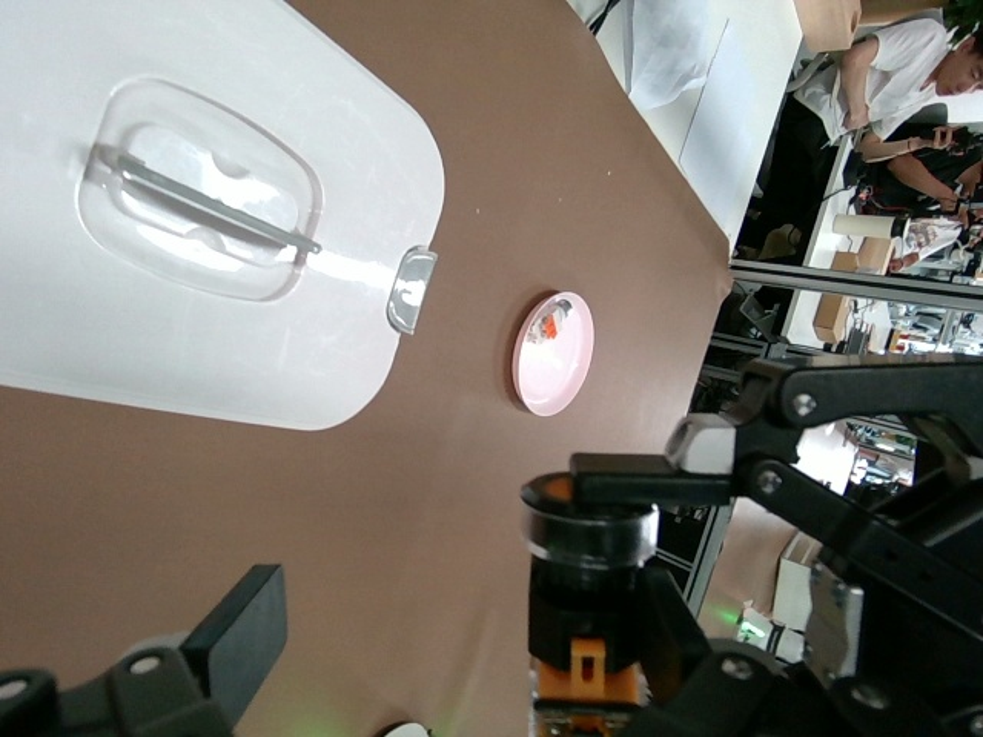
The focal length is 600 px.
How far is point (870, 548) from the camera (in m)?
0.158
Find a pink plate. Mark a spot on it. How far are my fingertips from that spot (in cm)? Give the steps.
Where the fingertips would meet: pixel (459, 600), depth ≈ 16.4 cm
Pink plate: pixel (555, 346), depth ≈ 86.1 cm
Forward = object depth - fingertip depth = 86.1 - 16.4 = 69.7 cm
Right of the fingertips ≈ 9.5 cm
Down from the fingertips ≈ -10.4 cm
Distance = √(forward² + right² + down²) = √(69.7² + 9.5² + (-10.4)²) = 71.1 cm
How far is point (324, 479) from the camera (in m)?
0.613
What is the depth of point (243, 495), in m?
0.545
